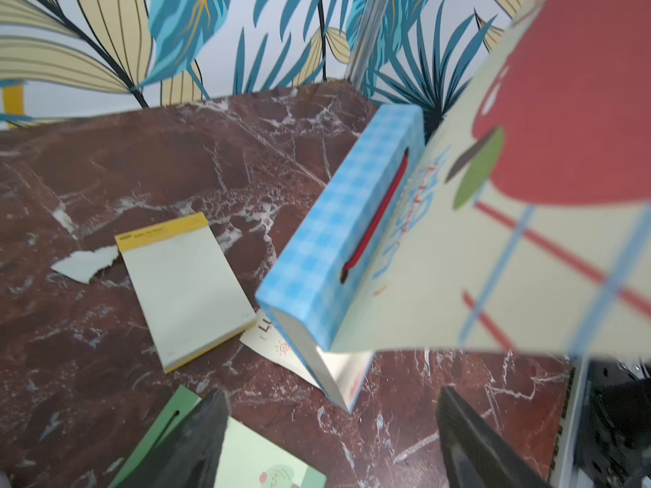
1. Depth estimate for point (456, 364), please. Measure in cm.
It's roughly 34.8 cm from the lens.
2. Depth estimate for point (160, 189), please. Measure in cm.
It's roughly 36.5 cm from the lens.
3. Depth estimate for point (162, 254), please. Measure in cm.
It's roughly 30.4 cm from the lens.
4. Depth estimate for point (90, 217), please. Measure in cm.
It's roughly 31.8 cm from the lens.
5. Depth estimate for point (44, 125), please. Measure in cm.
It's roughly 36.8 cm from the lens.
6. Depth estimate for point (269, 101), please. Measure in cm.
It's roughly 55.8 cm from the lens.
